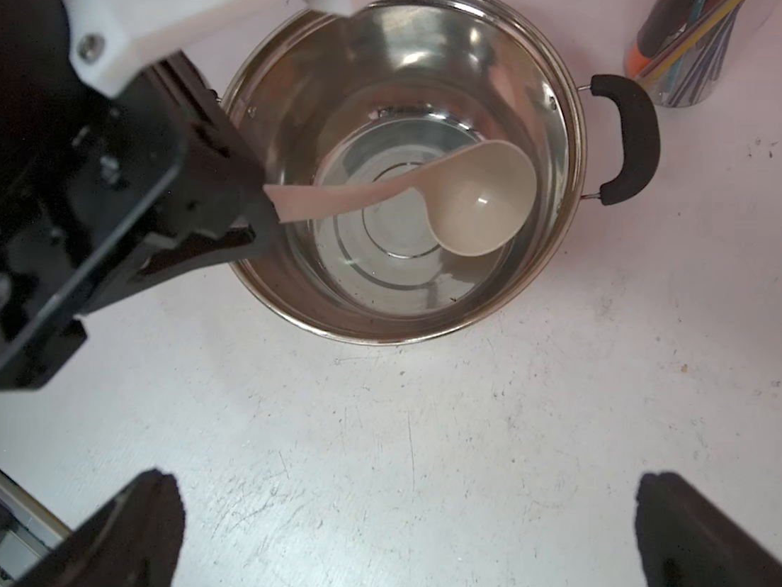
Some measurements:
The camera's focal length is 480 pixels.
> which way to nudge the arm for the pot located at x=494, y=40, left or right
Right
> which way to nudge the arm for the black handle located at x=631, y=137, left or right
Right
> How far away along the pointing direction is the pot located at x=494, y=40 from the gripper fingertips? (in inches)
13 in
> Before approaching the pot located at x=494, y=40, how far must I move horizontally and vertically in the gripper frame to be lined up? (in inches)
Right 2 in and up 2 in
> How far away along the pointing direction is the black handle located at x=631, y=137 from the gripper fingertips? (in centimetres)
24 cm
